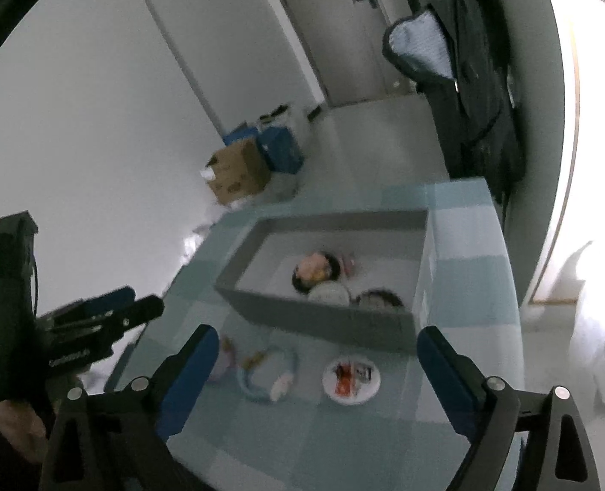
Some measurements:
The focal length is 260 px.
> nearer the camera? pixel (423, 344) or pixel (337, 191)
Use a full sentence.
In this photo, of pixel (423, 344) and pixel (337, 191), the one closer to the camera is pixel (423, 344).
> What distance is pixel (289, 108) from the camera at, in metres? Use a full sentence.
The photo places pixel (289, 108) at a depth of 1.44 m.
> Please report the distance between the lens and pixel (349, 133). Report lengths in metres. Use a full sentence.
The camera depth at pixel (349, 133) is 1.69 m.
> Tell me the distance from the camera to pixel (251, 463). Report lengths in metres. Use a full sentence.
The camera depth at pixel (251, 463) is 0.15 m.
